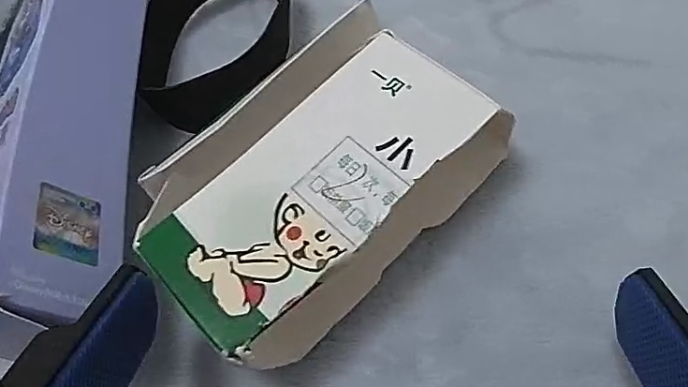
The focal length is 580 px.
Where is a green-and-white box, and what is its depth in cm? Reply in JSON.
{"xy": [280, 217], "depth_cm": 11.6}
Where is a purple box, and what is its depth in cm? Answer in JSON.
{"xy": [46, 204], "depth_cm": 10.4}
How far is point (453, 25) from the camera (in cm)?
17.8
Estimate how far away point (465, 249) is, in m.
0.136
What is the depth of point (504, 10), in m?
0.181
